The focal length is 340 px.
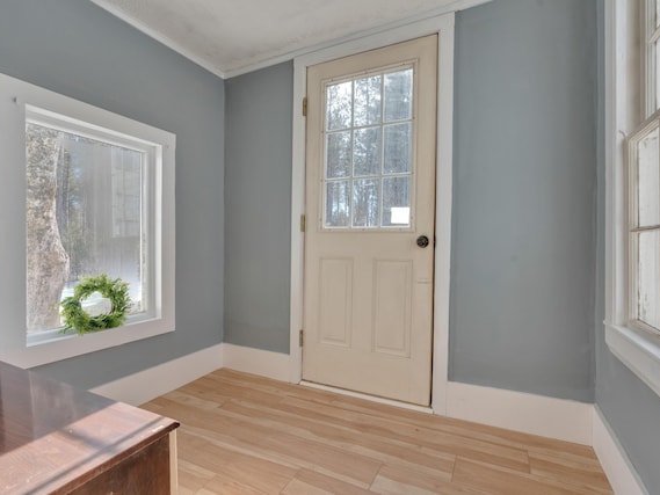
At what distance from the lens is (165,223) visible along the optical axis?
2168 mm

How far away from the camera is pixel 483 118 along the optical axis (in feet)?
6.08

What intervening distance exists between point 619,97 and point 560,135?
37 cm

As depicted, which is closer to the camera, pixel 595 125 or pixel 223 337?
pixel 595 125

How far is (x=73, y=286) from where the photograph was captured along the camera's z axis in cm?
180

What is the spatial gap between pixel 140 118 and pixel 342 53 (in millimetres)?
1328

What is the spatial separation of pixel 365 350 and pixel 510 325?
0.84 meters

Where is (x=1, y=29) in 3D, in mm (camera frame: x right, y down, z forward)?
(-1441, -957, 1457)

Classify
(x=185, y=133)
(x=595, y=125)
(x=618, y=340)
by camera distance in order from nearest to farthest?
(x=618, y=340) → (x=595, y=125) → (x=185, y=133)

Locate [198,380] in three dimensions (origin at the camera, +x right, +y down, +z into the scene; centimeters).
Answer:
(-93, 94, 237)

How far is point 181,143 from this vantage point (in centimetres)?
228

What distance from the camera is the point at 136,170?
2.11 m

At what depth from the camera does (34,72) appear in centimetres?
156

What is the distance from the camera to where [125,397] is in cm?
195

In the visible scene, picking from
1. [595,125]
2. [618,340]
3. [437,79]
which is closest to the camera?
[618,340]

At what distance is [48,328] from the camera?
1.69 m

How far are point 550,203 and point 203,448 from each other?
2.08 meters

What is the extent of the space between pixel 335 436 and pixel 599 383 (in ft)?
4.20

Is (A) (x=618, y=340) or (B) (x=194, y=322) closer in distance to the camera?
(A) (x=618, y=340)

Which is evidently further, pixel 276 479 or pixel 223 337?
pixel 223 337

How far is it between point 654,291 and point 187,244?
2423 mm

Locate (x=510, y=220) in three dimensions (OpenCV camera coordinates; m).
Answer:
(0.96, -0.14, 1.80)

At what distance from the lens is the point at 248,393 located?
218 cm
